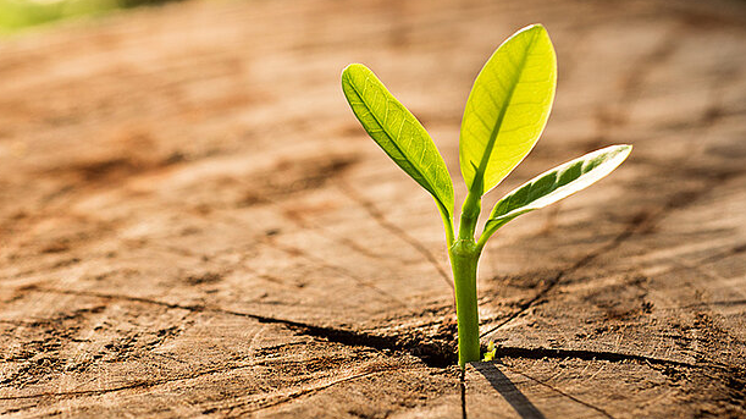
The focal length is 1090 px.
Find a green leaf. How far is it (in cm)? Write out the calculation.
Location: (507, 108)
Edge pixels: (473, 193), (540, 25)
Span in pixels = sqrt((540 - 473)^2 + (193 - 25)^2) = 181 px
Physical span: about 3.8 cm
Depth = focal length * physical span / span in pixels = 1090 * 3.8 / 181 = 22.9 cm
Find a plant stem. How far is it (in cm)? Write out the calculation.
Location: (467, 281)
Edge pixels: (463, 367), (469, 193)
Span in pixels = sqrt((469 - 463)^2 + (367 - 193)^2) = 174 px
Physical span: about 3.7 cm
Depth = focal length * physical span / span in pixels = 1090 * 3.7 / 174 = 23.2 cm
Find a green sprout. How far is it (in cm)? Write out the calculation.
Location: (481, 154)
Edge pixels: (462, 367), (498, 47)
Span in pixels = sqrt((498 - 462)^2 + (367 - 47)^2) = 322 px
Physical span: about 6.9 cm
Depth = focal length * physical span / span in pixels = 1090 * 6.9 / 322 = 23.4 cm
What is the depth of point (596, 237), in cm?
29.3
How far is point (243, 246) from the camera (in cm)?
30.1
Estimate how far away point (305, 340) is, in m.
0.25
